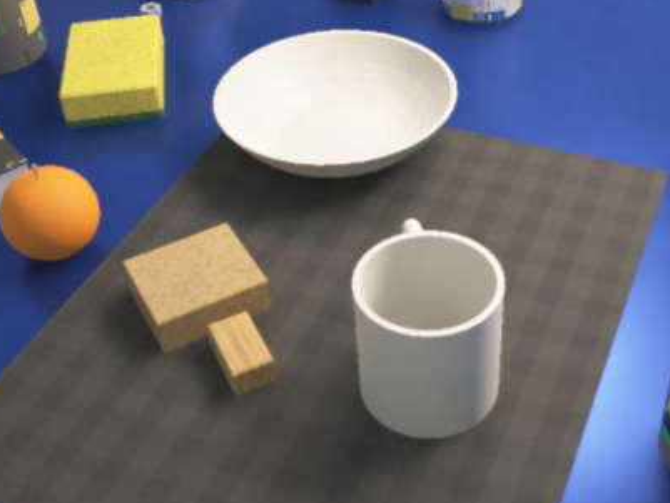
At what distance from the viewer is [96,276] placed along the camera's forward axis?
64.6 cm

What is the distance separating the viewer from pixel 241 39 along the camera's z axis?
0.86 meters

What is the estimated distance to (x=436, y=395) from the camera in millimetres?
509

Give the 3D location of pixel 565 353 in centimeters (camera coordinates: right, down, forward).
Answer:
(13.1, 5.8, 56.9)

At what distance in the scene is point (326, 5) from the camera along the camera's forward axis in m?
0.90

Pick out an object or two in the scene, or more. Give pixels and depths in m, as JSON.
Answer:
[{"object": "sponge", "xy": [114, 72], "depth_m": 0.775}, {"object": "bowl", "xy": [335, 102], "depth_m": 0.769}]

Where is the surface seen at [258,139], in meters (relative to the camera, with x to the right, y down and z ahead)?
(-0.055, -0.081, 0.726)

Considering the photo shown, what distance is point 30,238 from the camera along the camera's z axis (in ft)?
2.06

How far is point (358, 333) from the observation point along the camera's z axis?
519mm

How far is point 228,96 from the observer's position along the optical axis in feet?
2.40

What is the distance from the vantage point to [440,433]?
20.83 inches
